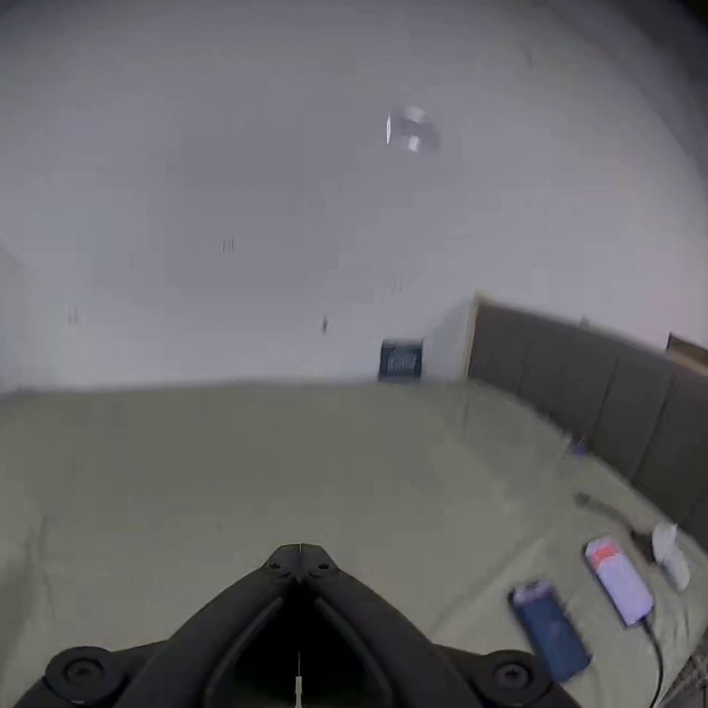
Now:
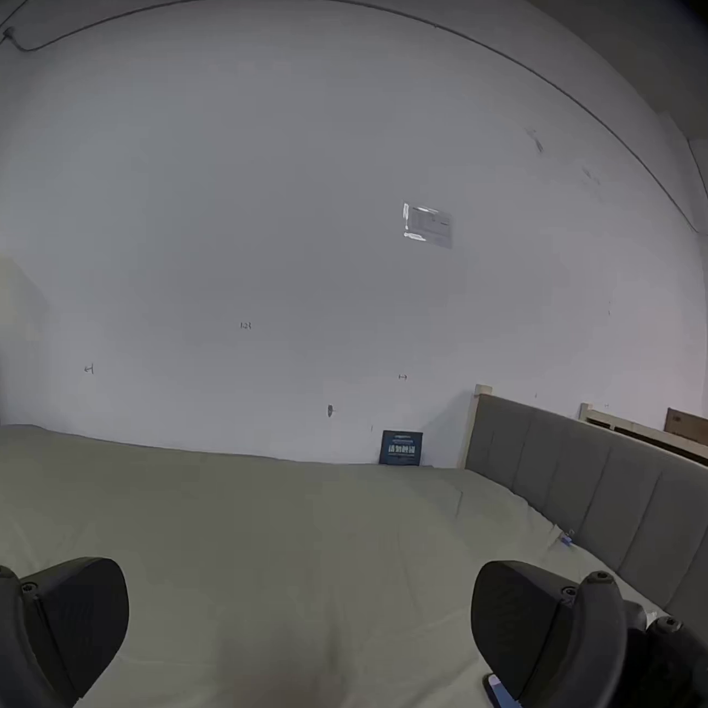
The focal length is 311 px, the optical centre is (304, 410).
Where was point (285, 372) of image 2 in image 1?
[274, 288]
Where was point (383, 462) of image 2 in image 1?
[383, 374]
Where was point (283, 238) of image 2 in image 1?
[260, 154]
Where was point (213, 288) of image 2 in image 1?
[191, 213]
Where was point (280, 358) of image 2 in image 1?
[268, 275]
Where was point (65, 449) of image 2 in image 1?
[58, 401]
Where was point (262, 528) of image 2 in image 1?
[263, 445]
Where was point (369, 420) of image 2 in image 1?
[366, 332]
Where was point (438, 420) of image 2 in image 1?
[438, 327]
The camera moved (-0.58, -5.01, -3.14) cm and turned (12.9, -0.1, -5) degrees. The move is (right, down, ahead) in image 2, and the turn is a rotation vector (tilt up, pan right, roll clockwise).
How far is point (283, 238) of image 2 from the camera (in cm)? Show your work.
In image 1: (260, 154)
Lens distortion: too large to triangulate
Depth ~ 102.5 cm
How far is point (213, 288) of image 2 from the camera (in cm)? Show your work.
In image 1: (191, 213)
Lens distortion: too large to triangulate
Depth ~ 104.0 cm
